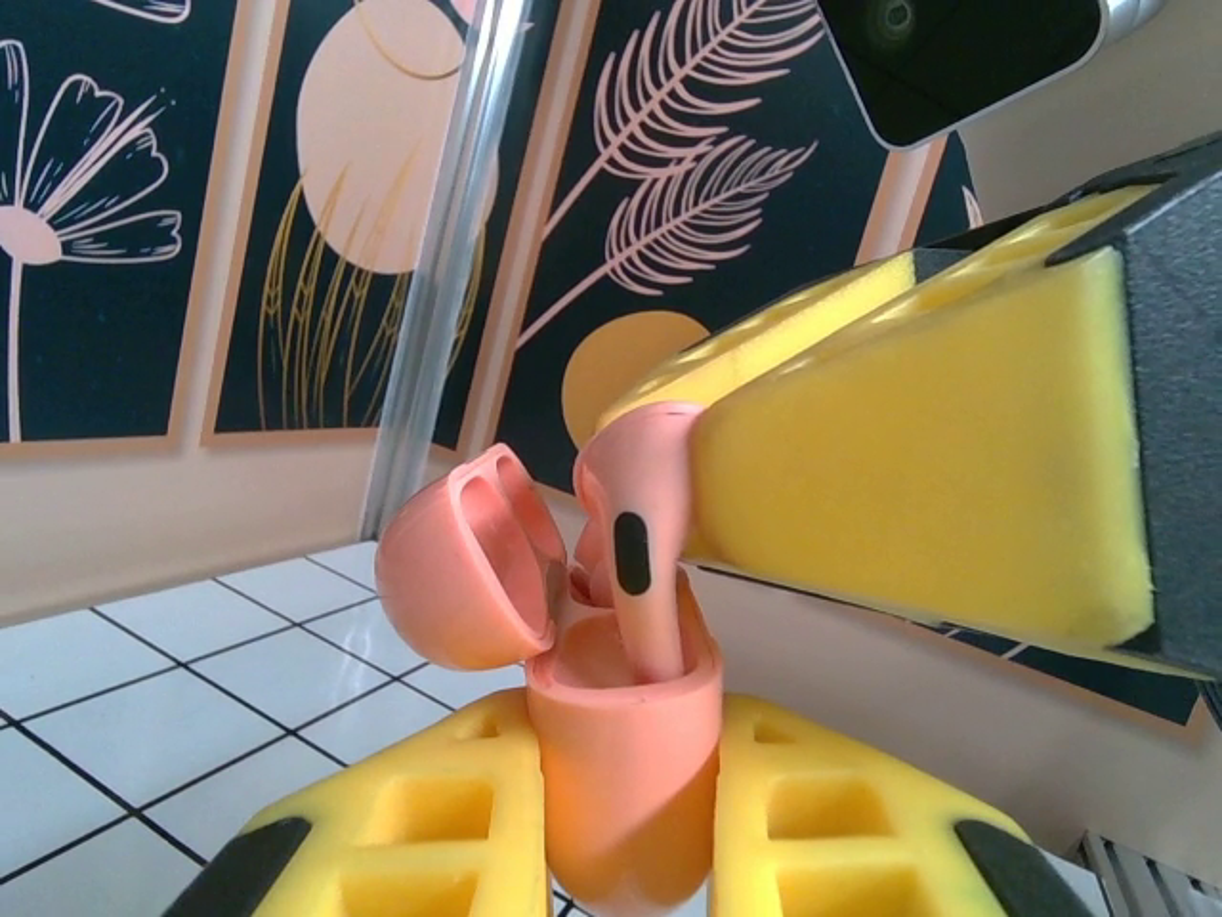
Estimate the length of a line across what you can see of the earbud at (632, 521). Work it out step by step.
Real size ≈ 2.5 cm
Endpoints: (624, 649), (640, 408)
Apparent size = √((640 − 624)² + (649 − 408)²) = 242 px
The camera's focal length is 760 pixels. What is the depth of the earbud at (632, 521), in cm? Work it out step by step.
Depth = focal length × real size ÷ apparent size = 760 × 2.5 ÷ 242 = 7.9 cm
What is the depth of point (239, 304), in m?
0.618
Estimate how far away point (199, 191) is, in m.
0.557
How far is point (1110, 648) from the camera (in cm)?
6.3
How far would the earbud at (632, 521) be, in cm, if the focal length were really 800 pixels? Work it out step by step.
Depth = focal length × real size ÷ apparent size = 800 × 2.5 ÷ 242 = 8.3 cm
